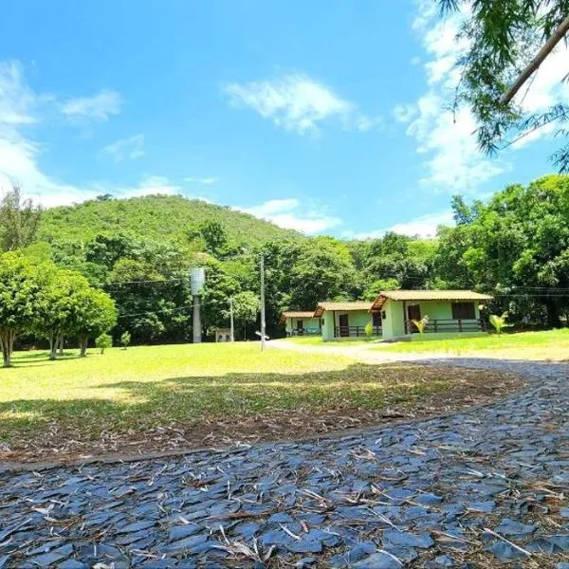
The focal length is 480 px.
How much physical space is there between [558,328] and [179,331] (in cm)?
3130

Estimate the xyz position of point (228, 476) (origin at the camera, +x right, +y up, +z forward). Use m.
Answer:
(-0.40, -1.35, 3.36)

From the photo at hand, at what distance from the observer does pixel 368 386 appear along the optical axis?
7812 millimetres

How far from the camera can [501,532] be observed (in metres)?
2.28

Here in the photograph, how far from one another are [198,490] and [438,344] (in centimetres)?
1909

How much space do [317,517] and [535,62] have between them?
3.47 meters

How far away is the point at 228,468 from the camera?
11.6 ft

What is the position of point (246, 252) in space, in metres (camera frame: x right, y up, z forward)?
(-4.12, 3.41, 51.41)

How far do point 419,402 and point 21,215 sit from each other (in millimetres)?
49178

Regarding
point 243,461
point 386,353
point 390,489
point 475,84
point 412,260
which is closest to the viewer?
point 390,489

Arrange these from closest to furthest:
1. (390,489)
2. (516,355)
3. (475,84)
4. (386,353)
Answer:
(390,489)
(475,84)
(516,355)
(386,353)

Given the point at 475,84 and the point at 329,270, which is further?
the point at 329,270

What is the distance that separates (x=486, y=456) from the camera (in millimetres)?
3543

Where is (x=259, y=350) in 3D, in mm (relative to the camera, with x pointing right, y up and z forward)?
(-1204, -3159, 22953)

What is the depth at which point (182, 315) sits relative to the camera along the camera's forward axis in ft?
147

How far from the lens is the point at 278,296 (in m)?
45.6

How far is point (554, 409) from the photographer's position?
523 cm

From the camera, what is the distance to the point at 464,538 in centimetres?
224

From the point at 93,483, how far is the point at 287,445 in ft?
5.22

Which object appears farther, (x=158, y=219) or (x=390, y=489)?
(x=158, y=219)

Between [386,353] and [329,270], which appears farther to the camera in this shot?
[329,270]

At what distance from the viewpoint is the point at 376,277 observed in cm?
4400

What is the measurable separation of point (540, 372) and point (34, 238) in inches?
1889
